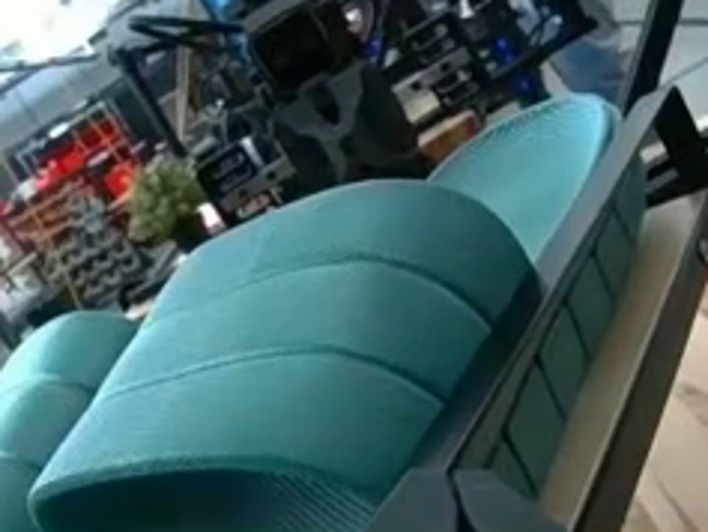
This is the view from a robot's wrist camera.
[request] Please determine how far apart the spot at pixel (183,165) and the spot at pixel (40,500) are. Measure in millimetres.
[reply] 1992
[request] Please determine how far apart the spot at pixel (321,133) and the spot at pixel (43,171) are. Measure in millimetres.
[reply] 4614
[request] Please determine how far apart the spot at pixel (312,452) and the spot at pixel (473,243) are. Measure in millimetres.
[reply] 58
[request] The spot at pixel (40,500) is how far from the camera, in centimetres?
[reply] 19.2
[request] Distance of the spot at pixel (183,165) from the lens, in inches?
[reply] 84.4
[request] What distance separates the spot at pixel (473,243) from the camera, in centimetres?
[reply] 18.8
